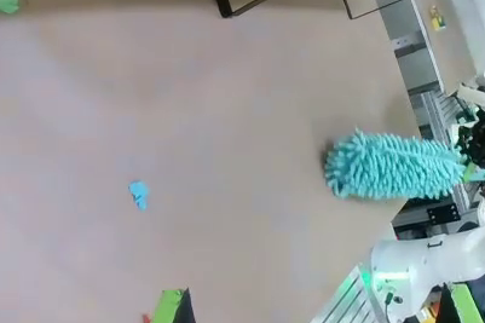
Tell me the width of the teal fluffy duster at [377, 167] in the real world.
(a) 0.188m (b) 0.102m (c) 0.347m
b

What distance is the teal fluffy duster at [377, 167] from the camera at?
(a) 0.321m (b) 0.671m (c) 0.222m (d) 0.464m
b

